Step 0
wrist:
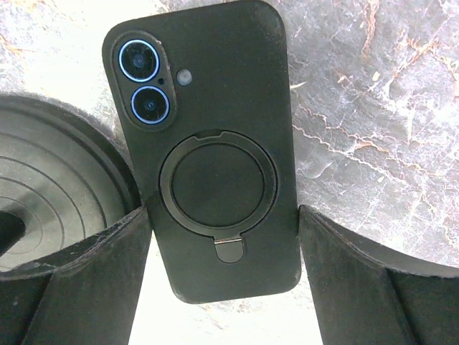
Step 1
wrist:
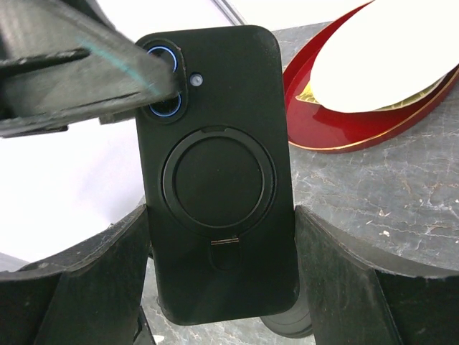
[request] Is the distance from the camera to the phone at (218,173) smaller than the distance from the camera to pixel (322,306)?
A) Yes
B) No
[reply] B
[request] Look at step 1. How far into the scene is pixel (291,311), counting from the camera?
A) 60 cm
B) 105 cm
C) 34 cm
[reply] C
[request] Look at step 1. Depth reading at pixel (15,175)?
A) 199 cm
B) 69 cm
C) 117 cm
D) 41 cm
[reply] B
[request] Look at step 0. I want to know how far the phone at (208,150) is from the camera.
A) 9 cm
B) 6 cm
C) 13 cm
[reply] C
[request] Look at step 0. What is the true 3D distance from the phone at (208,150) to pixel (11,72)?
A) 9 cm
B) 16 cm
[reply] A
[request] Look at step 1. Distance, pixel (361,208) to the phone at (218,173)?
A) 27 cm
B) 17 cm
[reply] A
